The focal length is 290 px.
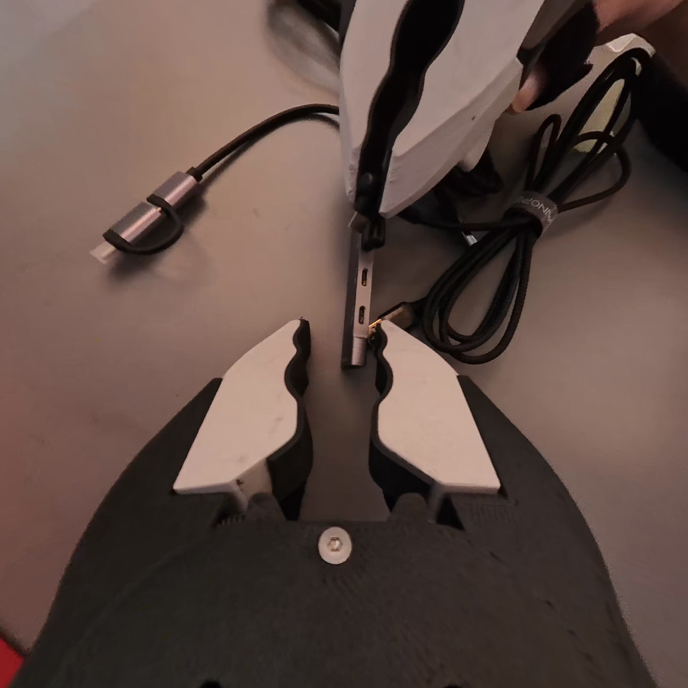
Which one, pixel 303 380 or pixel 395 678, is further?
pixel 303 380

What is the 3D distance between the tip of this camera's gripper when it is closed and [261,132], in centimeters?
12.1

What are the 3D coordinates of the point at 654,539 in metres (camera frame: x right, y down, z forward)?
(0.162, 0.102, 0.151)

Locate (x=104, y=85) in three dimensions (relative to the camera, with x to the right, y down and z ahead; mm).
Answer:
(-130, -140, 156)

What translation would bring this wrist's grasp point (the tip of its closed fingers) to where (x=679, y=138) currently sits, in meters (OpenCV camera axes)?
(0.217, -0.124, 0.043)

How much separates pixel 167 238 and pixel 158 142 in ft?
0.211

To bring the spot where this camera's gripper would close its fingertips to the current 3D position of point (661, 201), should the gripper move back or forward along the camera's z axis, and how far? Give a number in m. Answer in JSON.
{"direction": "forward", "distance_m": 0.044}

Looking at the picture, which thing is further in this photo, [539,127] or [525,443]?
[539,127]

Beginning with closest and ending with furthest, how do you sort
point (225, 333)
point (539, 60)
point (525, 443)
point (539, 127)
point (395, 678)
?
point (395, 678)
point (525, 443)
point (539, 60)
point (225, 333)
point (539, 127)

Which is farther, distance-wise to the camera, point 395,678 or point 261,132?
point 261,132

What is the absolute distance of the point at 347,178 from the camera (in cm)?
11.4

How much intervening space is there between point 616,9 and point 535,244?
0.307ft

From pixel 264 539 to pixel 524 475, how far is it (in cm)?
5.6

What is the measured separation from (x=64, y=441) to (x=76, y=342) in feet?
0.147

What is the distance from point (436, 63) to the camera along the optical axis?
91 millimetres

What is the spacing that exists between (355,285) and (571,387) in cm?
13.3

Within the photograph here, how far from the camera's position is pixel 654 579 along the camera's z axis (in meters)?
0.148

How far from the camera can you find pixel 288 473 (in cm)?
7.0

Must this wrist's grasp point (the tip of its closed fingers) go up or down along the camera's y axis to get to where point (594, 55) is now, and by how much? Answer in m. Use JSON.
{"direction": "up", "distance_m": 0.192}

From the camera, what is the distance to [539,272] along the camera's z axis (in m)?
0.170

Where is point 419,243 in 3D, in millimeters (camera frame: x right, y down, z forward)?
(43, -57, 164)

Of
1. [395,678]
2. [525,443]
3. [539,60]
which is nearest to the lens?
[395,678]

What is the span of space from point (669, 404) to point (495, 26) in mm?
207

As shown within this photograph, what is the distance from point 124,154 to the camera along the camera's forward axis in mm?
152

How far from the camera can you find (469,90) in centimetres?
8.8

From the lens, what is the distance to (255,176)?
0.159 meters

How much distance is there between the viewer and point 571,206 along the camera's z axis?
0.170m
